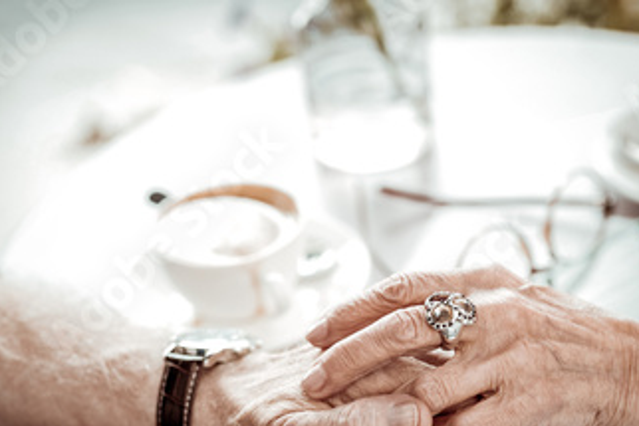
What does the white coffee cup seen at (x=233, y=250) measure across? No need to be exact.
around 0.09 meters
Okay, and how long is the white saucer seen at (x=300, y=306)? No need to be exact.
around 0.15 meters
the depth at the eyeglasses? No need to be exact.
around 0.85 meters
